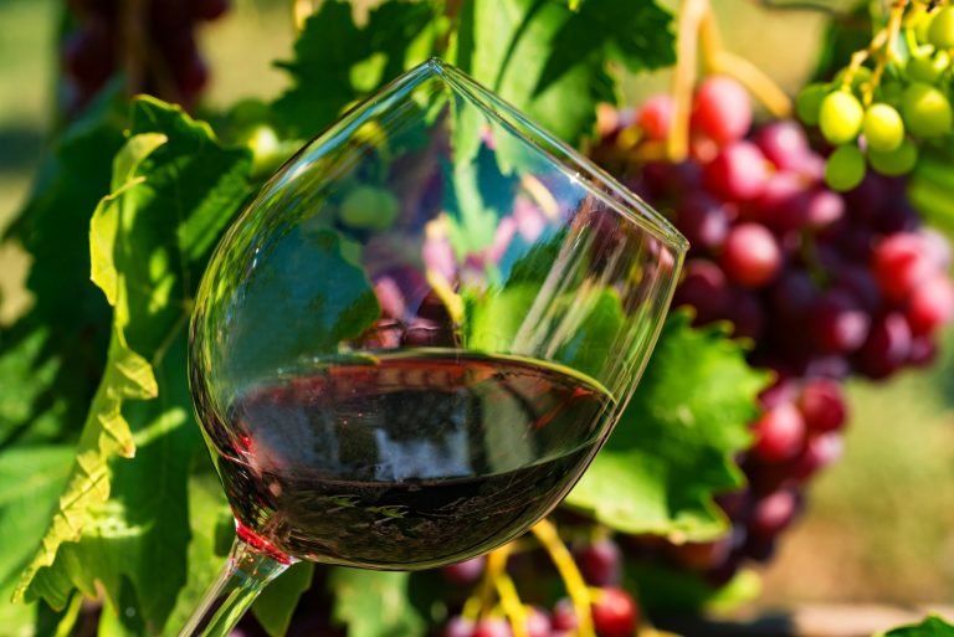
The depth of the grape stem located at (x=487, y=584) is 566 millimetres.
The depth of the red wine located at (x=405, y=455) is 425 millimetres.
The depth of the surface at (x=860, y=256) is 661 millimetres.
The depth of the glass rim located at (x=565, y=154) is 431 millimetres.
The depth of the green vine leaf located at (x=676, y=438) is 551 millimetres.
The depth of the single grape located at (x=722, y=109) is 626 millimetres.
Measured from the camera, the closer of the surface at (x=29, y=353) and the surface at (x=565, y=450) is the surface at (x=565, y=450).
